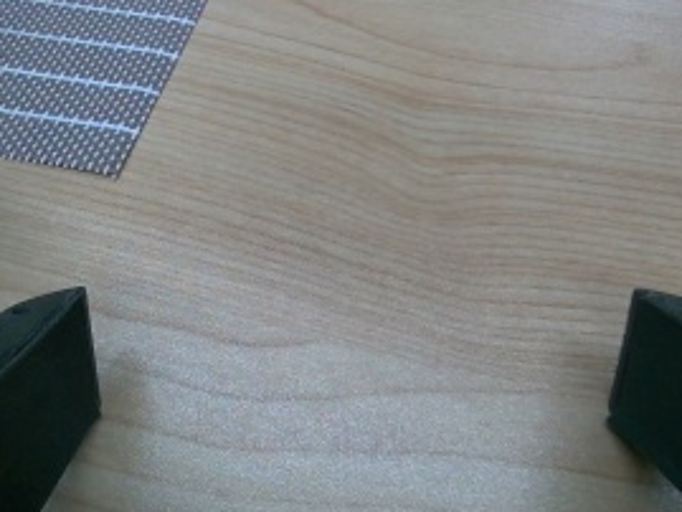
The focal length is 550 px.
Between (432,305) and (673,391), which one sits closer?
(673,391)

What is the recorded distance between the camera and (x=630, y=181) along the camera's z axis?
0.12 m

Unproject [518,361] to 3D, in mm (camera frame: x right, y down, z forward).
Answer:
(32, 19, 103)

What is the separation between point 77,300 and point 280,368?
3.8 cm

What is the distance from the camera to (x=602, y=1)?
15.2 cm

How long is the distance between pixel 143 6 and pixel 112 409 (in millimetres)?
106

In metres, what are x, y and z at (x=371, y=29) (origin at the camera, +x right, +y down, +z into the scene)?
(0.007, -0.058, 0.143)

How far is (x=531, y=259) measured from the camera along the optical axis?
0.11m

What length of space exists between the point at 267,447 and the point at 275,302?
2.7 centimetres

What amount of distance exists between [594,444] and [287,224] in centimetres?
6.9

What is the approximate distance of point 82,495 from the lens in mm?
87

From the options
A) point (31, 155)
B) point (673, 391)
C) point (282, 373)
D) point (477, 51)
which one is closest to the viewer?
point (673, 391)

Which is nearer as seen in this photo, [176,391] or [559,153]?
[176,391]

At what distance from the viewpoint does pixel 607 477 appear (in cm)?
9.4

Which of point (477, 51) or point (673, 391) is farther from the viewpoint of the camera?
point (477, 51)

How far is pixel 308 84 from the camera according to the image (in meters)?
0.13

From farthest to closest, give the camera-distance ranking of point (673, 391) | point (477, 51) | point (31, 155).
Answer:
1. point (477, 51)
2. point (31, 155)
3. point (673, 391)

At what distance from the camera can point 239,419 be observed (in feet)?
0.31

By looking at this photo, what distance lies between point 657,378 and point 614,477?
1.00 inches

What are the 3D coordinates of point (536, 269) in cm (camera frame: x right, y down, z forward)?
(3.8, 0.3, 11.2)

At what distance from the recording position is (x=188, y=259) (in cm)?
10.9

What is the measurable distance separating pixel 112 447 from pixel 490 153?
0.10 m

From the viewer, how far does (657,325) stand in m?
0.08
